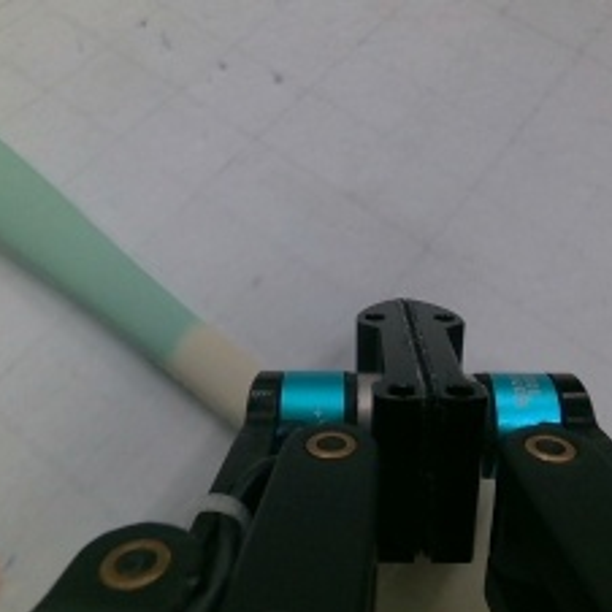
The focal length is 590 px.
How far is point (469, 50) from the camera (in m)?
0.157
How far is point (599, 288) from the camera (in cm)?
12.7
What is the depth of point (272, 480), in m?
0.063
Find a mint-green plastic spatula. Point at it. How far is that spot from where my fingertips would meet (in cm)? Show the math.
Where the fingertips would meet: pixel (396, 363), depth ≈ 11.4 cm
Mint-green plastic spatula: pixel (20, 223), depth ≈ 11.9 cm
Forward = object depth - fingertip depth = 11.9 - 11.4 = 0.5 cm
Right of the fingertips ≈ -7.6 cm
Down from the fingertips ≈ -2.8 cm
Distance = sqrt(forward^2 + right^2 + down^2) = sqrt(0.5^2 + (-7.6)^2 + (-2.8)^2) = 8.1 cm
